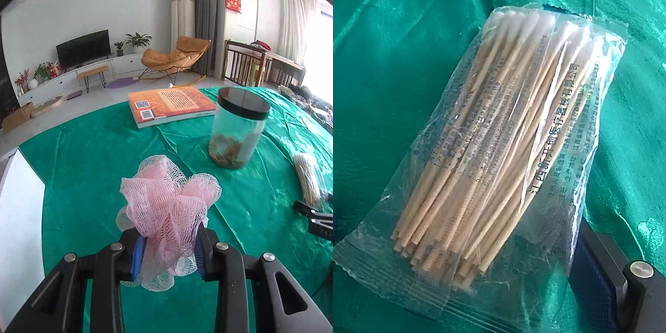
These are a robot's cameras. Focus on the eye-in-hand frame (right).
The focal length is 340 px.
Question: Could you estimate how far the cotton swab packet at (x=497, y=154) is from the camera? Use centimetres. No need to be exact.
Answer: 10 centimetres

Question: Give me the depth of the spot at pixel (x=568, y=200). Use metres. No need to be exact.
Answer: 0.10 metres

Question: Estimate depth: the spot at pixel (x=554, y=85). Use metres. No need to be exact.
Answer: 0.11 metres

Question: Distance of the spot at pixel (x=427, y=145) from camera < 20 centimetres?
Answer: Yes

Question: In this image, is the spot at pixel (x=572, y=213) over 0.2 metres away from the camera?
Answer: No

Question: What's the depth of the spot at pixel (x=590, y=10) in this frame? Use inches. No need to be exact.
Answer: 8 inches

